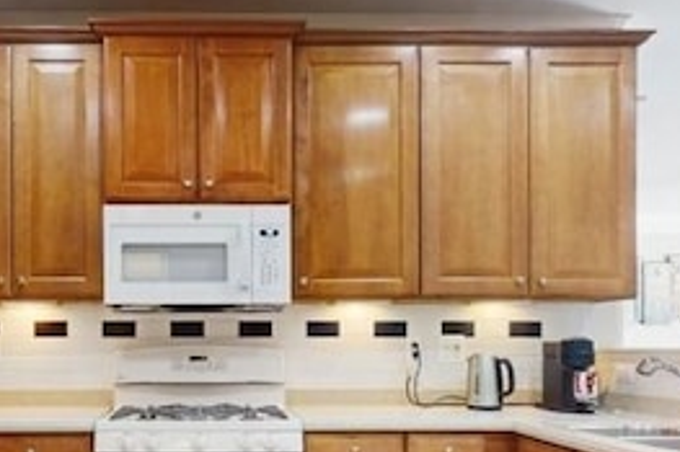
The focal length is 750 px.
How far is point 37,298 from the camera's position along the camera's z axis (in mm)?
2874

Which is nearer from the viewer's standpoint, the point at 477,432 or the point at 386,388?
the point at 477,432

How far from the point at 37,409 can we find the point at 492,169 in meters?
2.13

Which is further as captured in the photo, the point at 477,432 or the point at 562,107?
the point at 562,107

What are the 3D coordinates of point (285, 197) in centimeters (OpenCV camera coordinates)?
(-23, -10, 306)

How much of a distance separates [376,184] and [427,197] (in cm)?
22

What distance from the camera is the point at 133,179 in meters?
2.93

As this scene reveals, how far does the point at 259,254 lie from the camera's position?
2.96m

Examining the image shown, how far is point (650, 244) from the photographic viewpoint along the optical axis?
9580 millimetres

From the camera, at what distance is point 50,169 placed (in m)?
2.93

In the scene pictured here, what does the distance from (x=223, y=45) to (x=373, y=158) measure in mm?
760

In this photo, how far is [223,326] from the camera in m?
3.25

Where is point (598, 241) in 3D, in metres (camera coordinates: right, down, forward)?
(1.01, 0.09, 3.39)

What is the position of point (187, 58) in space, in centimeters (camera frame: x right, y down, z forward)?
(-62, -66, 306)

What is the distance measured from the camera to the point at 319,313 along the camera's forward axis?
11.0 feet

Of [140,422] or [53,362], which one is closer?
[140,422]

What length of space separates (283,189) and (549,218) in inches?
43.6

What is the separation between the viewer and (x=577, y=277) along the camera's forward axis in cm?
336

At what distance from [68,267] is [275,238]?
839 millimetres

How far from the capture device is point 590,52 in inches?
138

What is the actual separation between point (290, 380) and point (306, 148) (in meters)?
1.00
